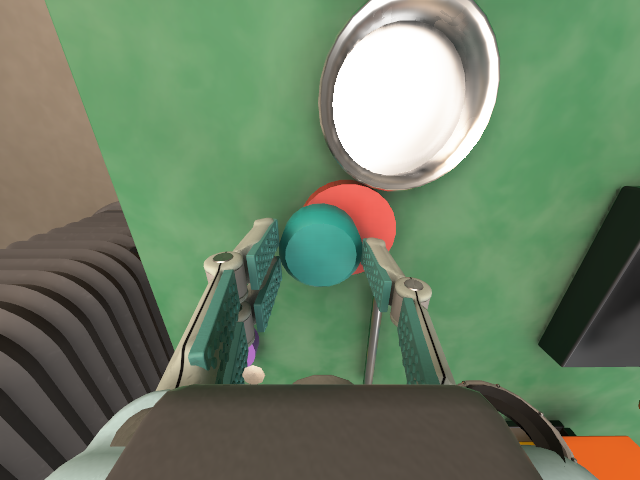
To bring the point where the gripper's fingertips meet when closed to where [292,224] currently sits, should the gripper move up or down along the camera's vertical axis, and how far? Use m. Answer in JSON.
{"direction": "up", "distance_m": 0.023}

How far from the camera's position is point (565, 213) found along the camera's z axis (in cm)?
17.6

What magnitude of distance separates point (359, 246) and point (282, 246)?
48 mm

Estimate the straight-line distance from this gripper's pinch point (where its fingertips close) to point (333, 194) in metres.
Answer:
0.049

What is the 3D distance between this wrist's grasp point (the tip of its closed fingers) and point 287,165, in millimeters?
76

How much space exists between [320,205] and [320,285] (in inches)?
2.06

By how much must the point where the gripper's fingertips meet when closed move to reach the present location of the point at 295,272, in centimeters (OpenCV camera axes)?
(-1.6, 0.7, 1.3)

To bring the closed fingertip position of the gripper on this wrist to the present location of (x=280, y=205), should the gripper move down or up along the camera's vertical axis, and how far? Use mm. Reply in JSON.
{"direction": "up", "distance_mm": 40}

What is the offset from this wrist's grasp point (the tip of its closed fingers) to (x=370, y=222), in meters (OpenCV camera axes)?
(0.035, -0.026, 0.027)

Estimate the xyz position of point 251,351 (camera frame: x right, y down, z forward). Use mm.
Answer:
(-64, 104, 212)

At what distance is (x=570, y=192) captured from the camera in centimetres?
16.9

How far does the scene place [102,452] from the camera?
3.4 cm

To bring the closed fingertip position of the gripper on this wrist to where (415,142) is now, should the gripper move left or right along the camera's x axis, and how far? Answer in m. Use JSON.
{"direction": "right", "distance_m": 0.063}

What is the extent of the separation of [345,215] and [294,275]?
0.050 meters

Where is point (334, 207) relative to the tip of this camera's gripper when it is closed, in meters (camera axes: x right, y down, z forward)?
(0.009, -0.035, 0.017)

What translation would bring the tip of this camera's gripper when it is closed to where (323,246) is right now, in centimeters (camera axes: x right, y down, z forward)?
(0.2, -1.0, 0.5)

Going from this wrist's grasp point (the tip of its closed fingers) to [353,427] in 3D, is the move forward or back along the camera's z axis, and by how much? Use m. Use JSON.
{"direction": "back", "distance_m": 0.114}

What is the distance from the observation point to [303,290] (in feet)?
0.668

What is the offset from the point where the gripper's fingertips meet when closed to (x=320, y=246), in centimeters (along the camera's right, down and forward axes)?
(0.0, -1.0, 0.5)

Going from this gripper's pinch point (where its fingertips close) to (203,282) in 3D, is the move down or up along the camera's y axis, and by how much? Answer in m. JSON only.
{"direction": "down", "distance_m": 0.023}
